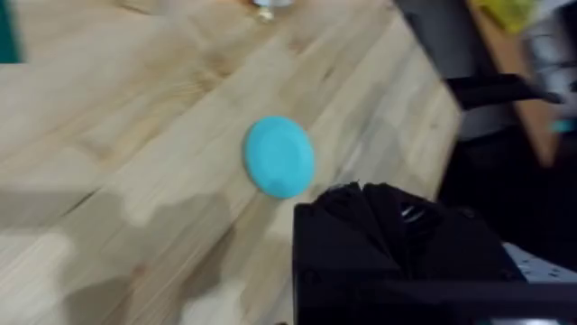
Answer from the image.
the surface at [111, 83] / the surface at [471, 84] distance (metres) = 1.220
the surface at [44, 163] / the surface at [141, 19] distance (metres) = 0.199
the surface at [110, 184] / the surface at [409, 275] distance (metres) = 0.299
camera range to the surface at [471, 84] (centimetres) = 119.2
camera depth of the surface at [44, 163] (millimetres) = 296
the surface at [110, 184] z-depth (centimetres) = 32.4
